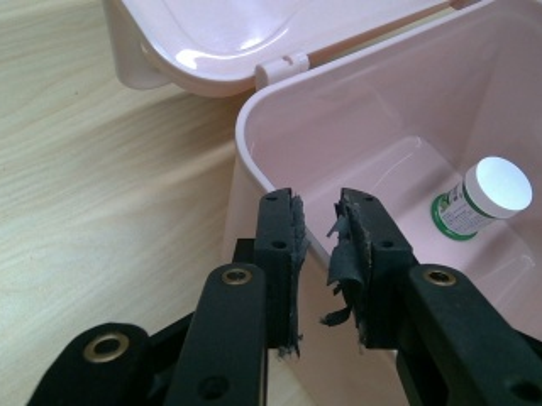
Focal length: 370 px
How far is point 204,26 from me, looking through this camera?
18 centimeters

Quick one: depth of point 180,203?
24 centimeters

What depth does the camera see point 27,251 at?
21 centimeters

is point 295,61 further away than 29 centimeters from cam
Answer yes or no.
no

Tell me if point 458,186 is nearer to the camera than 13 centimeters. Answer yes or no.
no

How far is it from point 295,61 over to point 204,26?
8 centimeters

